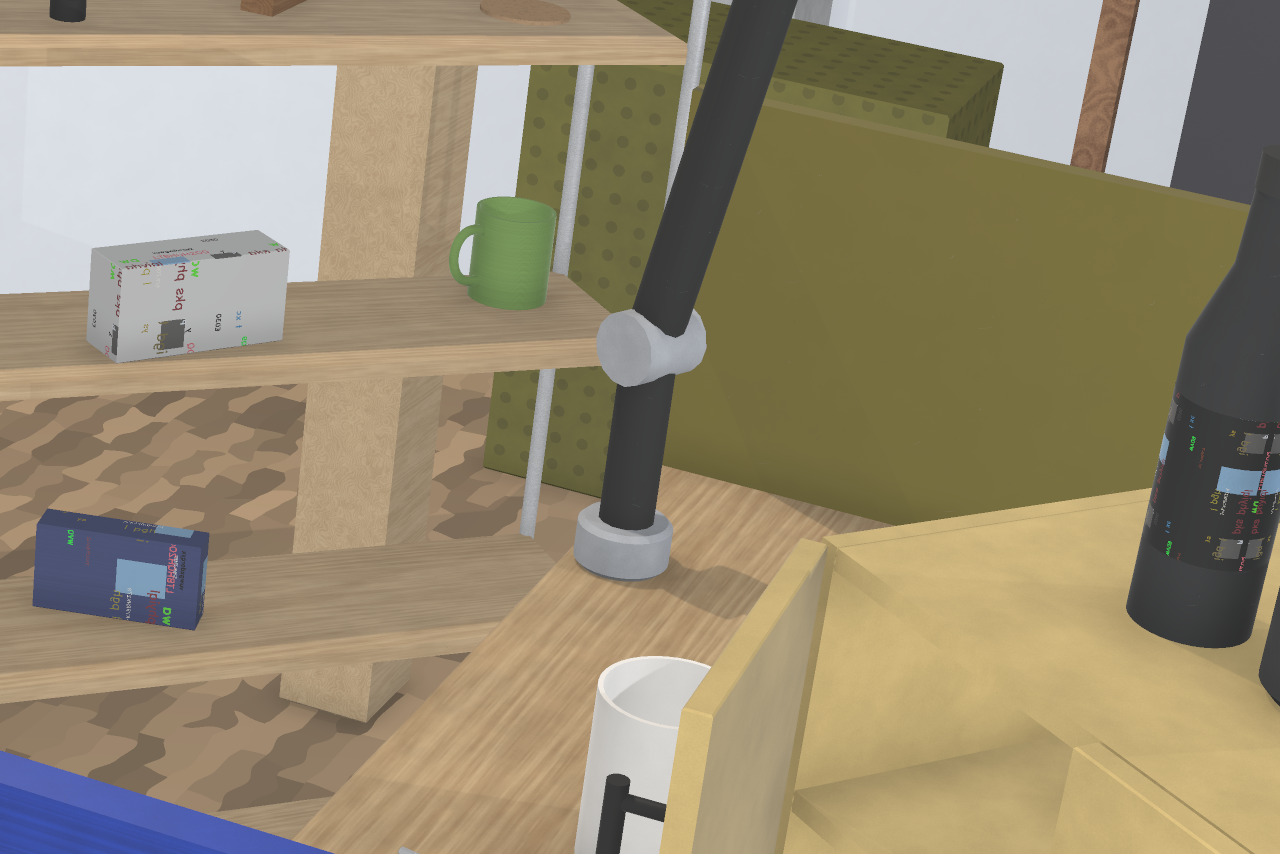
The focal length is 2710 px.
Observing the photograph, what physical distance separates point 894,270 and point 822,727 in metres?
0.693

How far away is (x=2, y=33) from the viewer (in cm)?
233.1

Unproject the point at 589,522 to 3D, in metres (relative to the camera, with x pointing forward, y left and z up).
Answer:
(1.903, 0.035, -0.067)

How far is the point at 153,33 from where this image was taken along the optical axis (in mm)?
2394

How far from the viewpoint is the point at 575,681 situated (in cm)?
175.7

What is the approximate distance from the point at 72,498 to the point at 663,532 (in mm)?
1951

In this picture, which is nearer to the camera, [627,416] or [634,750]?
[634,750]

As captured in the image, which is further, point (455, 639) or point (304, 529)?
point (304, 529)

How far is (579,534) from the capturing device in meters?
1.910

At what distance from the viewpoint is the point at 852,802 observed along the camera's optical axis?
1360 millimetres

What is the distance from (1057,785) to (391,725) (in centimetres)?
190.4

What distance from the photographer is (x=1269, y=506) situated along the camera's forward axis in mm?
1242

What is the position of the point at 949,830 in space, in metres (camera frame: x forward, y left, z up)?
(1.347, -0.154, -0.200)

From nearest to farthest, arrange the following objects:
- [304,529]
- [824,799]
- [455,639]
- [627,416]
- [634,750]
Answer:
1. [824,799]
2. [634,750]
3. [627,416]
4. [455,639]
5. [304,529]

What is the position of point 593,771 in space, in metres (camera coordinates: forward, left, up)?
(1.525, 0.026, -0.194)

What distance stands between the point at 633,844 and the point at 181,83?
9.043 ft

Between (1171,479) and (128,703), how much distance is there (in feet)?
7.041

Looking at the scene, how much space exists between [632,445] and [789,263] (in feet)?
0.739

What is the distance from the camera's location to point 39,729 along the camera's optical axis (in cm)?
311.4

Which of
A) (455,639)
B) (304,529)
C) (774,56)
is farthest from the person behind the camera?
(304,529)

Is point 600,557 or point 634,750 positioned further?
point 600,557

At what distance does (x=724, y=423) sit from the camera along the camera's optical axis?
207.5cm

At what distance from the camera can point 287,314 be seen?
266.6 centimetres
